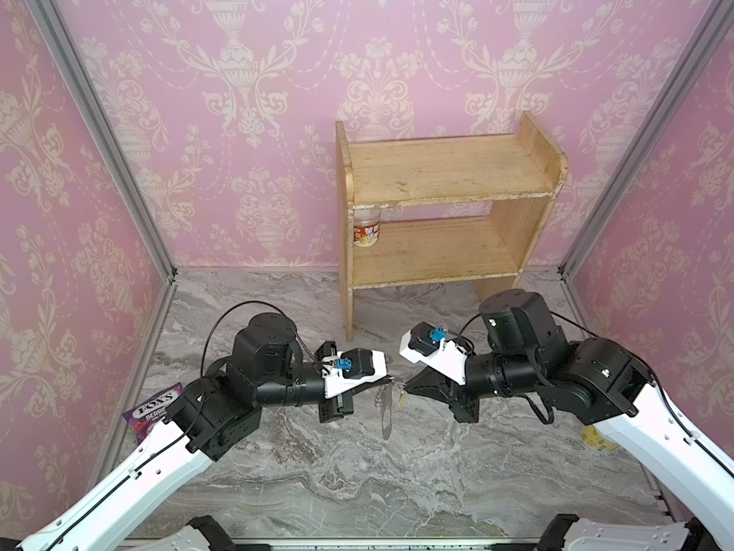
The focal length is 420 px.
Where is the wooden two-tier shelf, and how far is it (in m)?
(488, 255), 0.971 m
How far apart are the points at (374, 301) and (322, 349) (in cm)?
60.8
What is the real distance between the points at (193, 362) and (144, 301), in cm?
26.8
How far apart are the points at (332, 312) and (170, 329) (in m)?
0.432
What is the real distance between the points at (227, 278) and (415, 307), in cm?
55.0
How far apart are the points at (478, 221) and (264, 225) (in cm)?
57.0
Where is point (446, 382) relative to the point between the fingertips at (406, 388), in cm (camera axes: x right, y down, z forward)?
4.3, -2.0, -6.9
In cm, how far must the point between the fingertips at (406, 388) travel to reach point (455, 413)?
8.7
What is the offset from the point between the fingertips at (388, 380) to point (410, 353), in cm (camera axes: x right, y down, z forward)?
2.0, -4.7, -8.0
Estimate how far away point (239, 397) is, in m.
0.501
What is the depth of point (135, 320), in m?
1.108
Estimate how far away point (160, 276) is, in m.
1.251
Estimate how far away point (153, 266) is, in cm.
121.7
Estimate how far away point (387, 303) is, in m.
1.156
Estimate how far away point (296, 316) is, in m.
1.131
